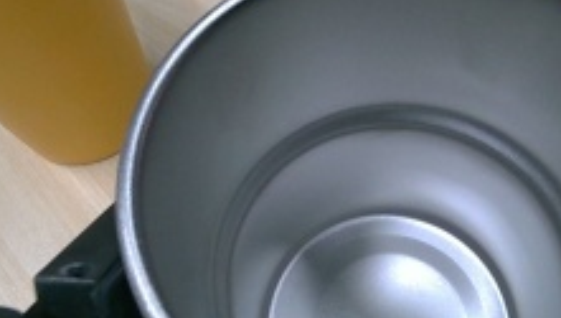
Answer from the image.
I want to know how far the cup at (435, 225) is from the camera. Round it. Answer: Somewhere near 12 cm.
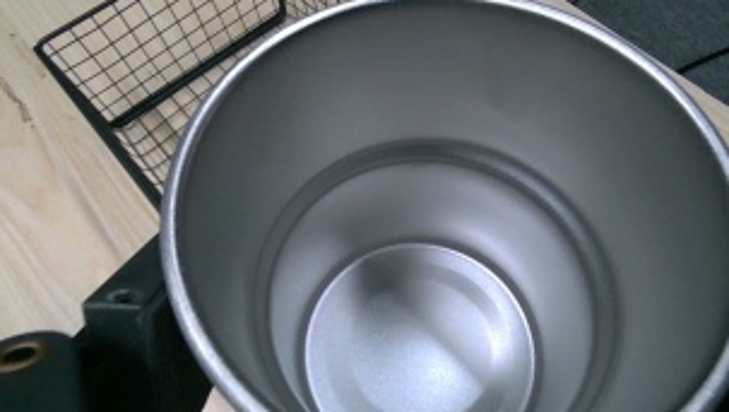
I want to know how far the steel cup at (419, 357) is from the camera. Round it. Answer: Somewhere near 12 cm.
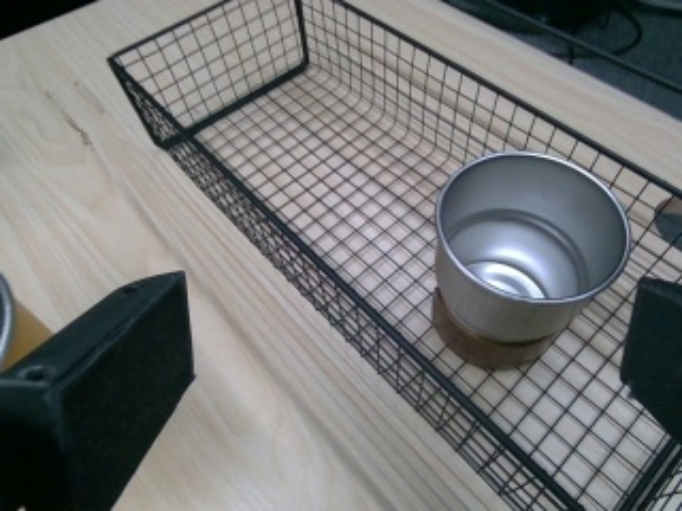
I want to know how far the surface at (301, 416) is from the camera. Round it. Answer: Somewhere near 24 cm.
